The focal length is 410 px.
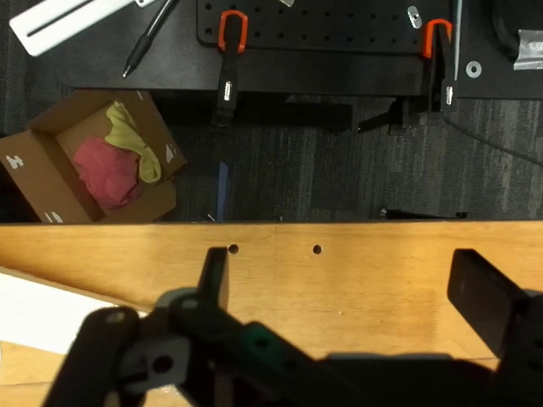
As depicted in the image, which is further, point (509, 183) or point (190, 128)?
point (509, 183)

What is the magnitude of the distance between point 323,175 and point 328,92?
2.726 feet

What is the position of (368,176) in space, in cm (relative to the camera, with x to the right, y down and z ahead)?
(30.4, -8.5, 131.1)

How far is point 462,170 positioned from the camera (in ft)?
4.44

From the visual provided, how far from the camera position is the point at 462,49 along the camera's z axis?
47.3 centimetres

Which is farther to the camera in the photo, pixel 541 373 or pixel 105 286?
pixel 105 286

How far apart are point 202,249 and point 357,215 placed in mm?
989

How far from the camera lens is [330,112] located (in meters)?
1.27

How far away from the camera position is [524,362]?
0.09m

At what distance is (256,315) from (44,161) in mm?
850

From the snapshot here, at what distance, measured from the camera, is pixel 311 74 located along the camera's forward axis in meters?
0.46

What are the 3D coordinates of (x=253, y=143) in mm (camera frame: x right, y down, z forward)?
(-54, -182, 1255)

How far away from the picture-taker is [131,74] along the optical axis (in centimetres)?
44.2

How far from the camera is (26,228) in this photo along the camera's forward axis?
14.34 inches

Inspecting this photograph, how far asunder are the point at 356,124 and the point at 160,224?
1.02 metres

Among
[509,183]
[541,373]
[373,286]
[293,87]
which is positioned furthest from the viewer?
[509,183]

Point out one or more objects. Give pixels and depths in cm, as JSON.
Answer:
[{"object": "open carton", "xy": [28, 164], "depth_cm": 100.6}]

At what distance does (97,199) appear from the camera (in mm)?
1129
